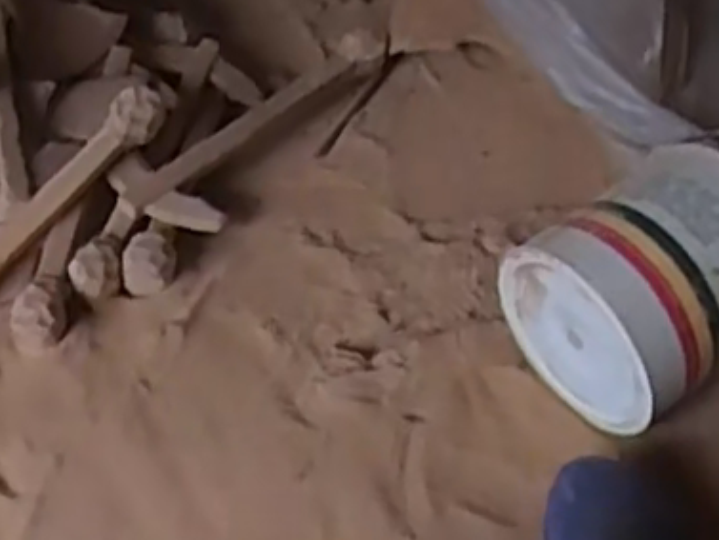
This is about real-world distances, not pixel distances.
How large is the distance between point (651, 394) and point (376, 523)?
0.24 metres

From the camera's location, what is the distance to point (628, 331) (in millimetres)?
837

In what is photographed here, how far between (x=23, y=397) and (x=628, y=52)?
0.66 meters

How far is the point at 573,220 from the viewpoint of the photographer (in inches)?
35.71

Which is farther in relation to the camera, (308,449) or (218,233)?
(218,233)

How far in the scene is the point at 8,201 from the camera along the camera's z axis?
42.39 inches

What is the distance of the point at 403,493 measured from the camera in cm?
91.7

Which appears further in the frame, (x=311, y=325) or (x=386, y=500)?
(x=311, y=325)

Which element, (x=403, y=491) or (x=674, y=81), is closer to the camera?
(x=403, y=491)

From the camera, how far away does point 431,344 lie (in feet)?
3.34

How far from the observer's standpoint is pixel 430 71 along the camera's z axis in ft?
4.15

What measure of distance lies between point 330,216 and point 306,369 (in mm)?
202

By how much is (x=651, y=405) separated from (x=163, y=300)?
18.88 inches

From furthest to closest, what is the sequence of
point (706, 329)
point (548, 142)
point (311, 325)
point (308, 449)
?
point (548, 142)
point (311, 325)
point (308, 449)
point (706, 329)

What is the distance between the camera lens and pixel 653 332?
2.748 feet

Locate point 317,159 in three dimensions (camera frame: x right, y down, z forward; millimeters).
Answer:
(-45, -119, 1210)

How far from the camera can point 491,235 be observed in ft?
3.63

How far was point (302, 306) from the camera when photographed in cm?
107.7

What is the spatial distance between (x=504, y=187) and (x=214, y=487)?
0.44 m

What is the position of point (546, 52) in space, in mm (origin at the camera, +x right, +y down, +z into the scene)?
(187, -218, 1131)

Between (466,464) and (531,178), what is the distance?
35.0 centimetres

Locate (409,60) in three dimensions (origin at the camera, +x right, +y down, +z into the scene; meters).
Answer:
(0.056, -0.237, 1.271)

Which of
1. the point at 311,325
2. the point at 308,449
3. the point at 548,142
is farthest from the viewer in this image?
the point at 548,142
